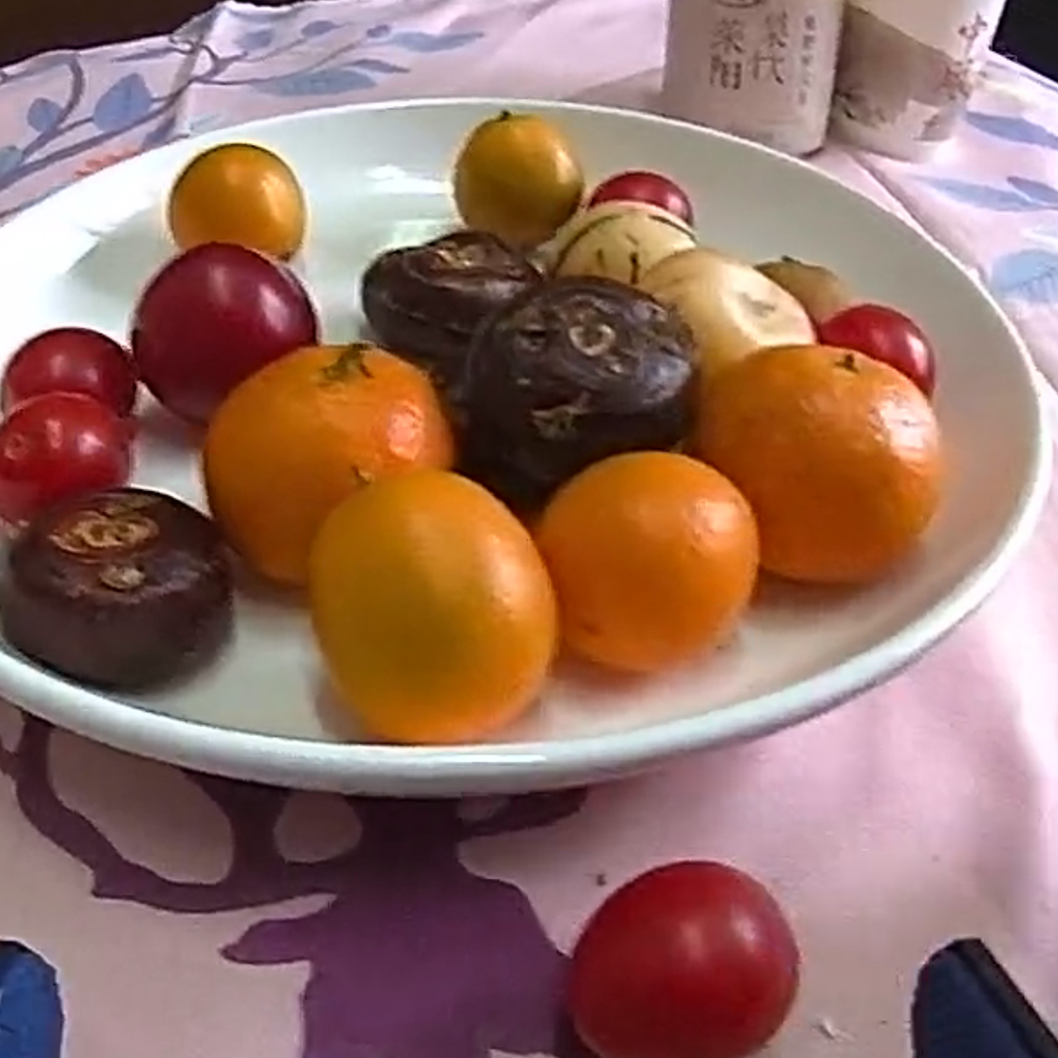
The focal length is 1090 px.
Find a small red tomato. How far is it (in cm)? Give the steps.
Pixel: (683, 972)
Edge pixels: (580, 1041), (780, 907)
Span in pixels = √((780 − 580)² + (1041 − 907)²) = 241 px
Actual span ≈ 3.2 cm
Distance from the camera = focal length × actual span / span in pixels = 1090 × 3.2 / 241 = 14.5 cm
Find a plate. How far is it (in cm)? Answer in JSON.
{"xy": [1007, 449], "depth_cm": 19.4}
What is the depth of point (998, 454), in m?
0.196
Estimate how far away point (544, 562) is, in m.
0.162
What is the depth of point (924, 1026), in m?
0.109
